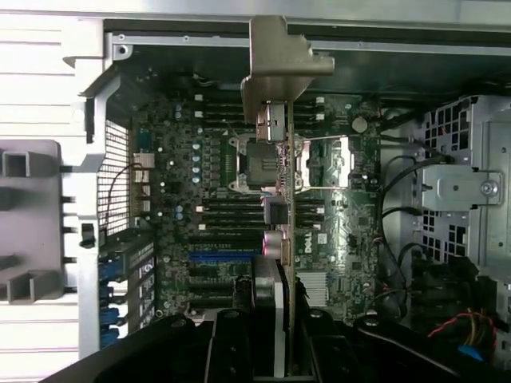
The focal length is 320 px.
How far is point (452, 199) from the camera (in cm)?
32.6
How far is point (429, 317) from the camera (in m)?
0.343
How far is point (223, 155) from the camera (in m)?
0.393
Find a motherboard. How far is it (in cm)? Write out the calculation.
Location: (201, 195)
Endpoints: (142, 201), (375, 207)
Span in pixels = √((375 − 142)² + (207 − 201)²) = 233 px
True span ≈ 29.3 cm
Depth = focal length × true span / span in pixels = 320 × 29.3 / 233 = 40.2 cm
